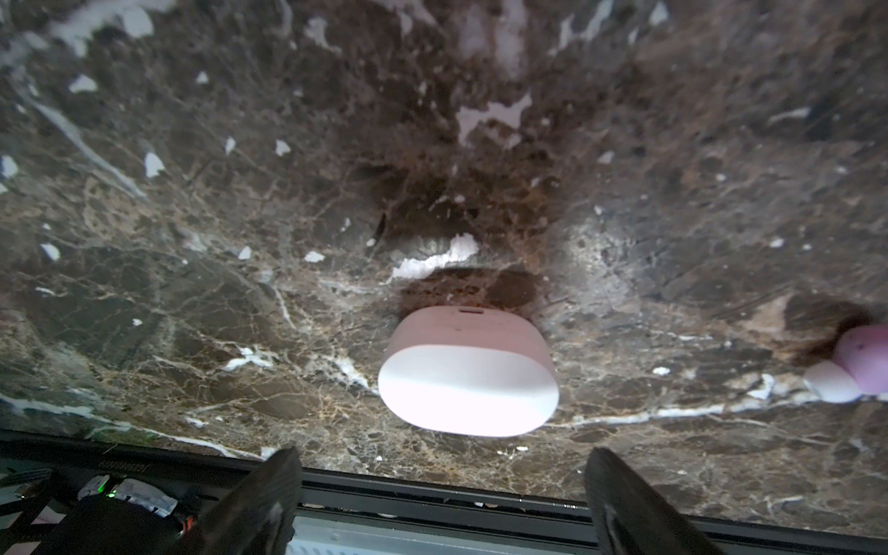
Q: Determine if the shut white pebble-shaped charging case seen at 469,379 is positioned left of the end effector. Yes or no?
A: no
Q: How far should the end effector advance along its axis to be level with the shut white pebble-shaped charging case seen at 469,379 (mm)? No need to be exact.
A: ~15 millimeters
